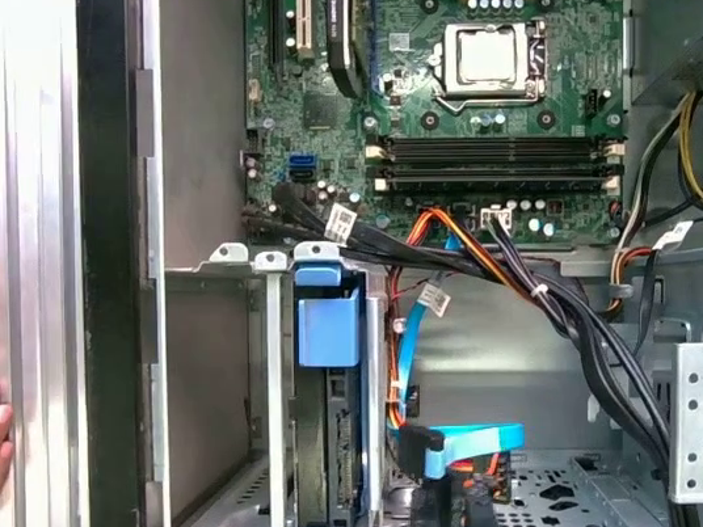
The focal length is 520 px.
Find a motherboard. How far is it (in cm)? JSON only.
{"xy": [403, 100], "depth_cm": 33.5}
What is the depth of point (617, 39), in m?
0.331
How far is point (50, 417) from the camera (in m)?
0.367
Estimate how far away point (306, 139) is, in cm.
33.7
